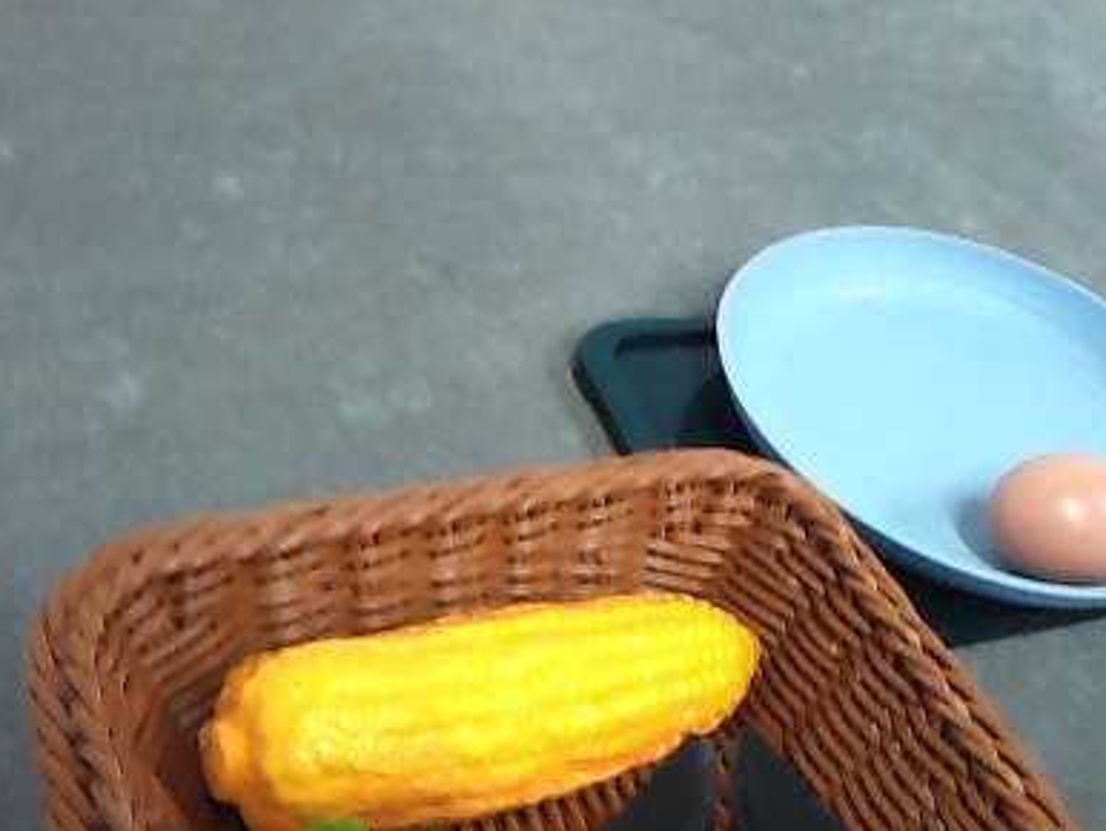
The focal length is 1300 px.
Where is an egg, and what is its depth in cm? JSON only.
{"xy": [1075, 517], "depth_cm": 42.0}
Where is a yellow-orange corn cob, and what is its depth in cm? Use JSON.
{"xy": [482, 712], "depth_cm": 28.6}
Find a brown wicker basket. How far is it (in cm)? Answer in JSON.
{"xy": [858, 694], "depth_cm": 33.3}
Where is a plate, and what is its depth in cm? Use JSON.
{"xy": [903, 365], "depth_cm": 52.5}
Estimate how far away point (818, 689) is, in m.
0.344
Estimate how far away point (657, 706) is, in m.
0.313
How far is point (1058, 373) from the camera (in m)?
0.543
